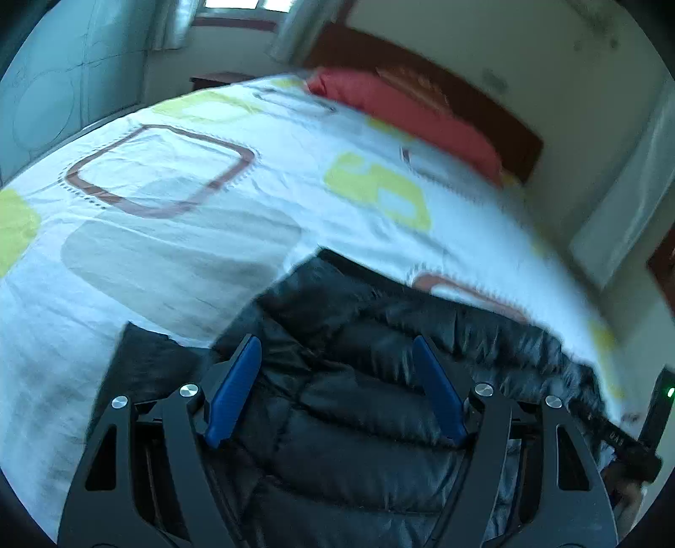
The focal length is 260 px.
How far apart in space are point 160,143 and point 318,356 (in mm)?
364

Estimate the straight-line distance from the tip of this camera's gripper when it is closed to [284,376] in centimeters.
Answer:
3.8

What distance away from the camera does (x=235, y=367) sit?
87 mm

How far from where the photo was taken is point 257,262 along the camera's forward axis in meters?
0.208

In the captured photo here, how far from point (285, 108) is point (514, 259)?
0.648 metres

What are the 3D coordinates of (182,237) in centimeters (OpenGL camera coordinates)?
(-13.5, 3.1, -19.3)

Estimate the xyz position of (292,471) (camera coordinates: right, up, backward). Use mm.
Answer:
(-23, -100, -100)

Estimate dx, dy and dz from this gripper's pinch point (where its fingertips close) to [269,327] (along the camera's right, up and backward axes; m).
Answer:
(-0.040, 0.003, -0.016)

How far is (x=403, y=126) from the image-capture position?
833mm

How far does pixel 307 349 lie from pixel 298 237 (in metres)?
0.130

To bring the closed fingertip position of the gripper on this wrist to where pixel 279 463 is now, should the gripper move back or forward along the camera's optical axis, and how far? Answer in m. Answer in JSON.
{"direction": "back", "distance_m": 0.028}

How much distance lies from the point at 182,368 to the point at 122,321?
70 mm

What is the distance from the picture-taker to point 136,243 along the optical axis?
168 mm

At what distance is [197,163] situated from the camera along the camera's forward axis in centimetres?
27.1

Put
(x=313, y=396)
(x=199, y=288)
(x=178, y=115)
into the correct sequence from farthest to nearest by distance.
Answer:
(x=178, y=115) → (x=199, y=288) → (x=313, y=396)

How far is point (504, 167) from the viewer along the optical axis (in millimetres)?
1222

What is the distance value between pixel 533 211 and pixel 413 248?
113.9 cm

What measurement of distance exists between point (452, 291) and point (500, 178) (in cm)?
95.7

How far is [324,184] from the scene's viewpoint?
0.339 metres

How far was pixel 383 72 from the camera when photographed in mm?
849

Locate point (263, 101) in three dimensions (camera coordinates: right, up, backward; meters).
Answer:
(-0.199, 0.453, -0.553)

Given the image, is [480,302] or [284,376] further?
[480,302]

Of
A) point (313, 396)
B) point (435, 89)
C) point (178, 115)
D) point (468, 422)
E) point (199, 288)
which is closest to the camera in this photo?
point (468, 422)

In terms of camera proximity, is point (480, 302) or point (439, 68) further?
point (439, 68)

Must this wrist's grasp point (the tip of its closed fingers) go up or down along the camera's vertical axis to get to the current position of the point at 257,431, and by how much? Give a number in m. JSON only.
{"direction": "down", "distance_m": 0.046}

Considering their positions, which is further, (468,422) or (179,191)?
(179,191)

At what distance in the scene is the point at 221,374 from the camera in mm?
81
